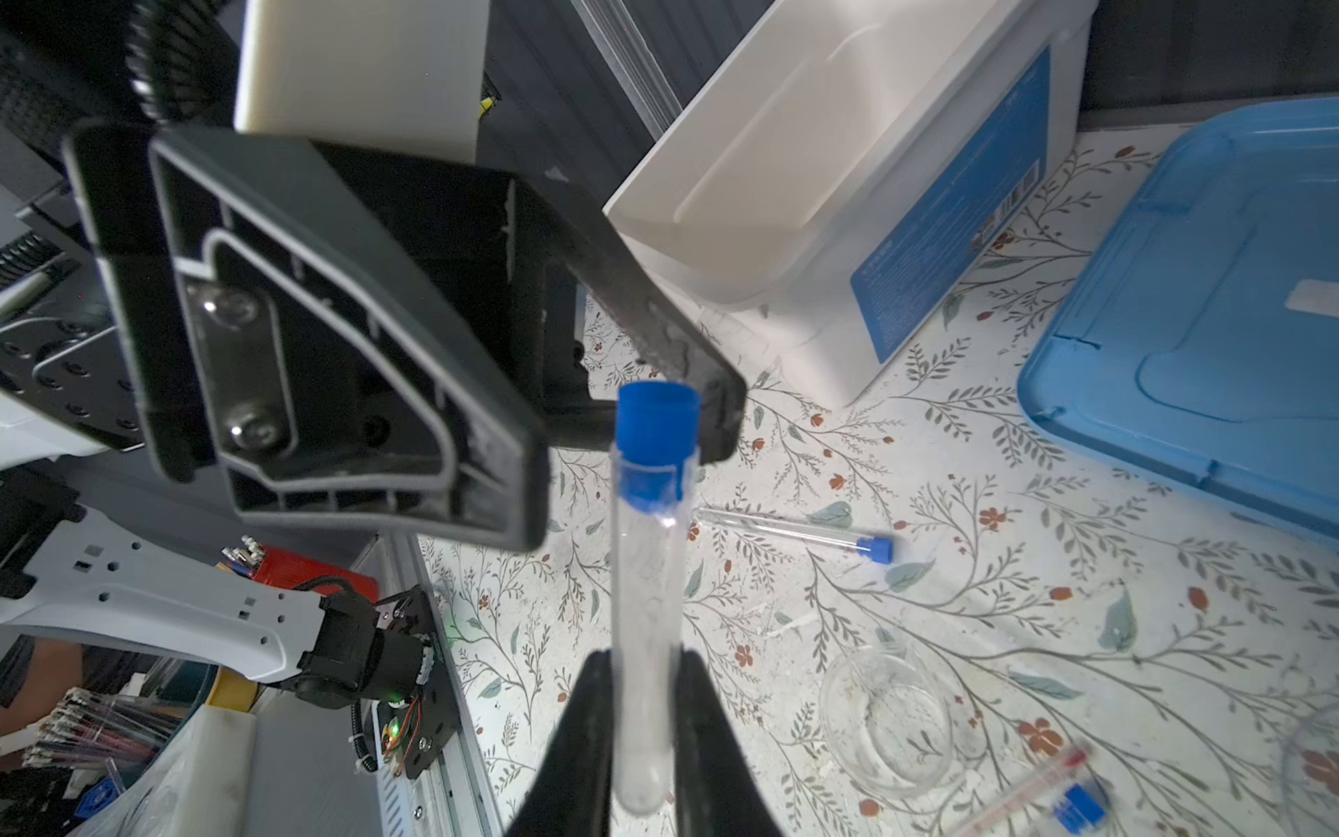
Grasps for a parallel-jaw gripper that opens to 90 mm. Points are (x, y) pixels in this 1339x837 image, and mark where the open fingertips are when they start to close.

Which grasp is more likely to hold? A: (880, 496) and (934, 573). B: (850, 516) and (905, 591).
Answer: B

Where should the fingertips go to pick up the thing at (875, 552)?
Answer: [[872, 582], [875, 526]]

